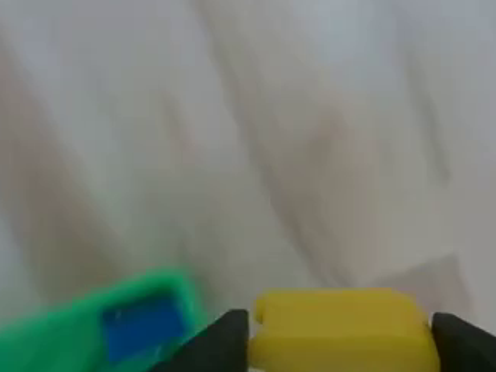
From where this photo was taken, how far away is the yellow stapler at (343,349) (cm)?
9.0cm
